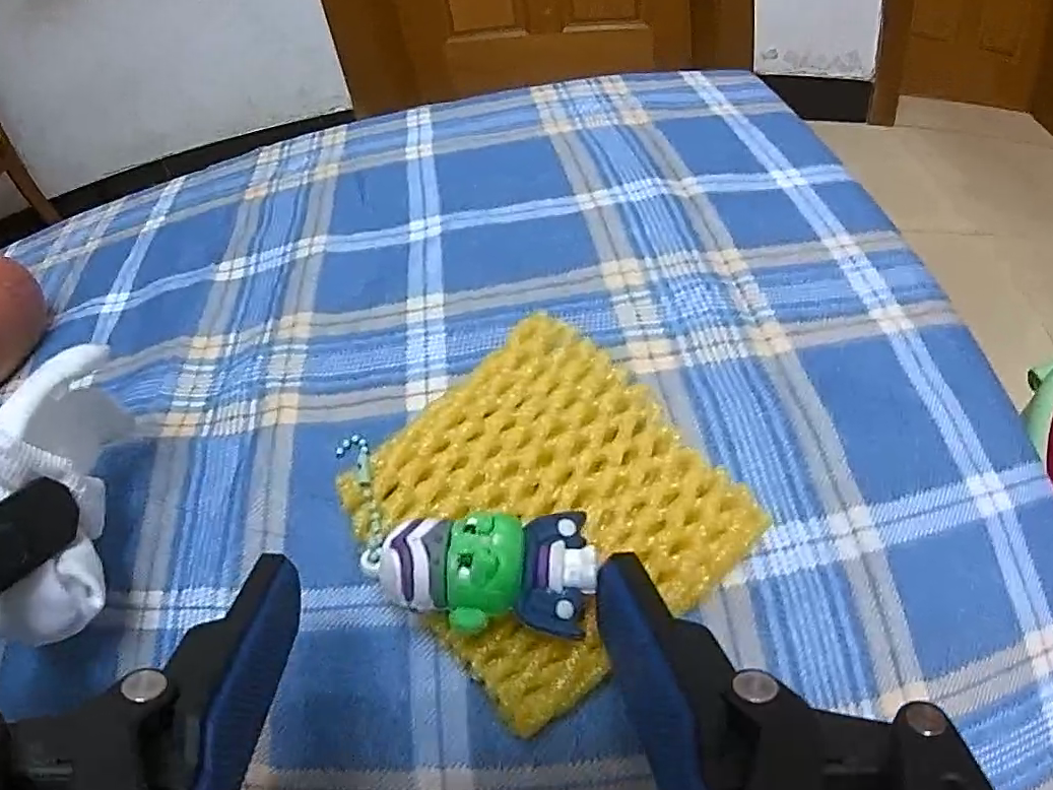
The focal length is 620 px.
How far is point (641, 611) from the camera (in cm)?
9.5
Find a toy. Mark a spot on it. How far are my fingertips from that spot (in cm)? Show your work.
Where the fingertips would meet: pixel (448, 578), depth ≈ 12.9 cm
Toy: pixel (471, 570), depth ≈ 11.7 cm
Ahead = object depth - fingertip depth = 11.7 - 12.9 = -1.2 cm
Right of the fingertips ≈ 0.4 cm
Down from the fingertips ≈ -0.5 cm
Total distance = sqrt(ahead^2 + right^2 + down^2) = sqrt((-1.2)^2 + 0.4^2 + (-0.5)^2) = 1.4 cm
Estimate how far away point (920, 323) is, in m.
0.157
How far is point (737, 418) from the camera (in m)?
0.155
